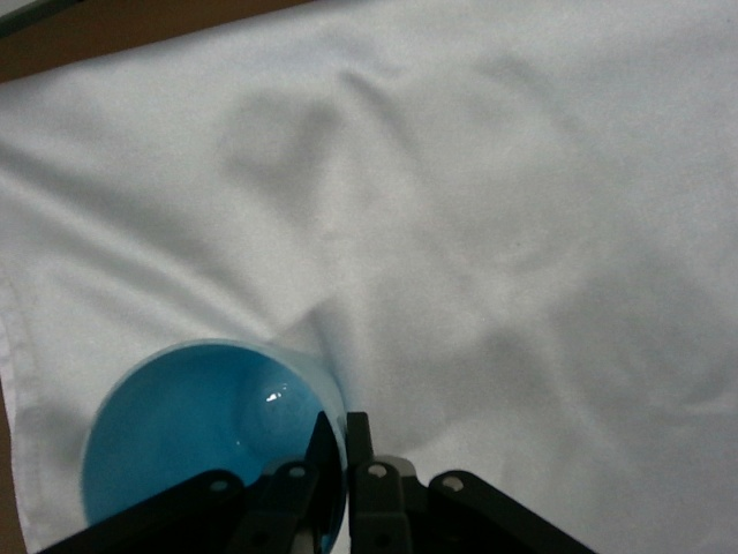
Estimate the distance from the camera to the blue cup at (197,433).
Roughly 17.9 centimeters.
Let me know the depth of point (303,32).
Roughly 21.7 centimeters.
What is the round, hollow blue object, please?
A blue cup
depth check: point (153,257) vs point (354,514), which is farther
Point (153,257).
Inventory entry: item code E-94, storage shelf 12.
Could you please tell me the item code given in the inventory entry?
E-94
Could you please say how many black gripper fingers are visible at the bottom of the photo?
There are two black gripper fingers.
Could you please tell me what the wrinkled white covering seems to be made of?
Smooth, slightly shiny fabric
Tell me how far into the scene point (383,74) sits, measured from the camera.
Roughly 21.6 centimeters.
